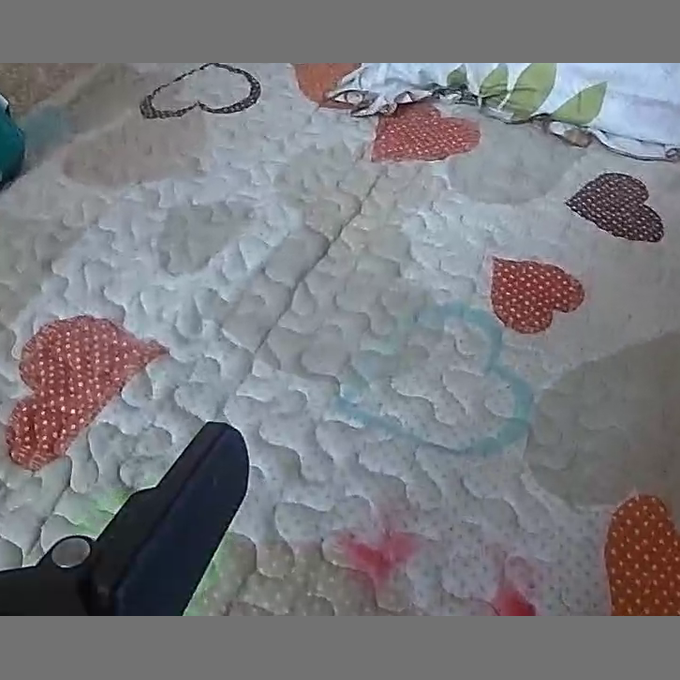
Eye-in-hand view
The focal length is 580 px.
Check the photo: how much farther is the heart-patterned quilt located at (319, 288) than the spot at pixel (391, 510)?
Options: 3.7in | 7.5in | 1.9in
3.7in
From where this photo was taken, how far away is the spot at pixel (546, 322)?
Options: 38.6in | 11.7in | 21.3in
11.7in
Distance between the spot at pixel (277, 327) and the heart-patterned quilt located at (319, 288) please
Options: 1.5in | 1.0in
1.5in
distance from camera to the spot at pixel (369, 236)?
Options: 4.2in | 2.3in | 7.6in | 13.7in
13.7in
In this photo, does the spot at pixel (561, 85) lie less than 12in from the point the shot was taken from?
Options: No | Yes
No
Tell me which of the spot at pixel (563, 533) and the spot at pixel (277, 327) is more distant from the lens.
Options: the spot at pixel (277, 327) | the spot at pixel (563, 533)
the spot at pixel (277, 327)
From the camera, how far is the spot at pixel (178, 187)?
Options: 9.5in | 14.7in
14.7in
